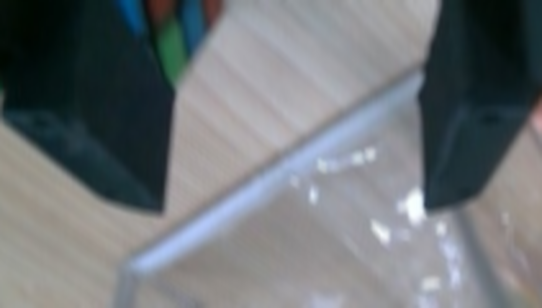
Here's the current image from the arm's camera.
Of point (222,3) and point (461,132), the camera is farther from point (222,3).
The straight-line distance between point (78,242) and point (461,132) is 9.7 inches.
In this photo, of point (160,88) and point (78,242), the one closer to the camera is point (160,88).
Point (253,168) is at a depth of 9.2 inches.
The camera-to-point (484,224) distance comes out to 8.9 inches.
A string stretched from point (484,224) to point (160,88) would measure 6.8 inches.
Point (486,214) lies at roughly 8.8 inches from the camera.
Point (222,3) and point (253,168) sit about 2.7 inches from each other.
